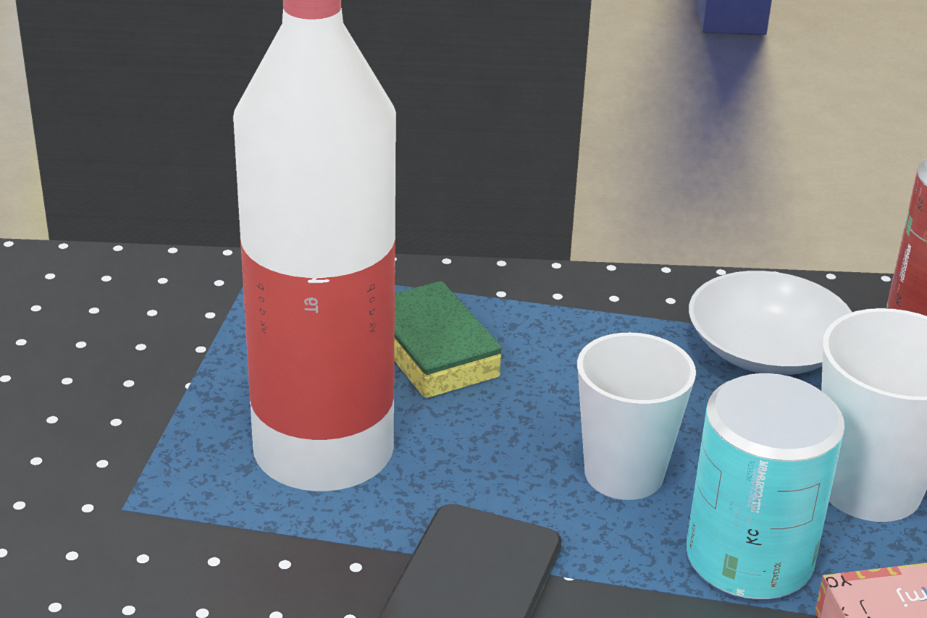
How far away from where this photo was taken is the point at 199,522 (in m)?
0.93

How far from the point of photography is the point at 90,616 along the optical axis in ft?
2.84

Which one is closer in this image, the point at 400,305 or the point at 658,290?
the point at 400,305

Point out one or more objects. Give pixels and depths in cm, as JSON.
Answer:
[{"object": "cup", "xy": [627, 426], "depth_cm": 91.6}, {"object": "sponge", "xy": [442, 341], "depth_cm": 104.2}]

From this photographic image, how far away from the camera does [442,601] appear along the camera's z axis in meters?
0.87

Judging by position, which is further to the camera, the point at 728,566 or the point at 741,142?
the point at 741,142

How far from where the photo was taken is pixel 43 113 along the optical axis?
7.322ft

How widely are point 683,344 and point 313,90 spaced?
0.38 meters

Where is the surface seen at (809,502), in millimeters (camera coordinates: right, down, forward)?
(186, 104, 851)

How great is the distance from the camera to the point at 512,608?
0.87m

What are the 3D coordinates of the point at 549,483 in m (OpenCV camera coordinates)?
(0.053, 0.107, 0.968)

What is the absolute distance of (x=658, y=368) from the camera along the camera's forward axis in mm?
961

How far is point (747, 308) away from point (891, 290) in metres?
0.10

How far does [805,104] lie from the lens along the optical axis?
310.3cm

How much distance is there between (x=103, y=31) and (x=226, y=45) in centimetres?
16.7

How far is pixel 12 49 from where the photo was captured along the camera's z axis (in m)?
3.20

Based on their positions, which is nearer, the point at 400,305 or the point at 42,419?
the point at 42,419

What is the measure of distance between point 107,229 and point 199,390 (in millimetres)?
1364
